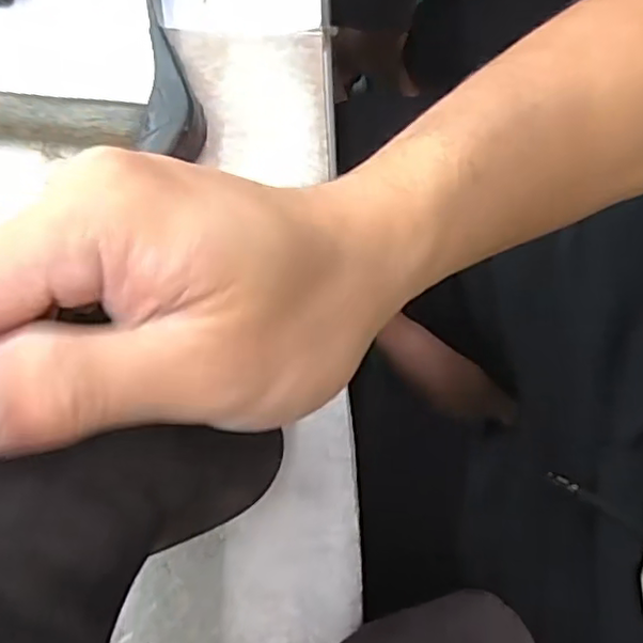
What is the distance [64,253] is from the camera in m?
0.148

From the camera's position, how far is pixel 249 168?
31.7cm

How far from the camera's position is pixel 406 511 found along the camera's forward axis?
0.420 metres

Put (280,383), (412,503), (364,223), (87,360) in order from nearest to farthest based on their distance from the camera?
1. (87,360)
2. (280,383)
3. (364,223)
4. (412,503)

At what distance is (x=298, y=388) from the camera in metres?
0.171

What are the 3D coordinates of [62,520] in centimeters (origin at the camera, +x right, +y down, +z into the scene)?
(-5.7, 4.3, 15.4)

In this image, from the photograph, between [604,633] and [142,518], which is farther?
[604,633]

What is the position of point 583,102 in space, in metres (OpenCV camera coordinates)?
(0.102, -0.086, 0.241)

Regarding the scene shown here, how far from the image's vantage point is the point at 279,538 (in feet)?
0.901

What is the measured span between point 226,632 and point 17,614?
14.4cm

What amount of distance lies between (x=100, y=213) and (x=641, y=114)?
22.4cm

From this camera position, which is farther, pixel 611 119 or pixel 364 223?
pixel 611 119

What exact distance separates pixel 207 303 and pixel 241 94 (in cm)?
20.8

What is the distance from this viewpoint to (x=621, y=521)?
13.93 inches

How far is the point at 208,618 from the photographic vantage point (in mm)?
272

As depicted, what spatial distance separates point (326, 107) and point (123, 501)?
22.9 cm

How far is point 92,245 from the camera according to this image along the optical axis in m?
0.148

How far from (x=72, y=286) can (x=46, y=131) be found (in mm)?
193

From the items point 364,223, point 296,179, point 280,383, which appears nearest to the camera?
point 280,383

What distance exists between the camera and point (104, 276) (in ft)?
0.501

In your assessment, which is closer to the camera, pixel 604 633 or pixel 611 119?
pixel 611 119

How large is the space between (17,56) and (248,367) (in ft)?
0.989

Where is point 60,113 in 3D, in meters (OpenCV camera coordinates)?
(-0.124, -0.100, 0.307)
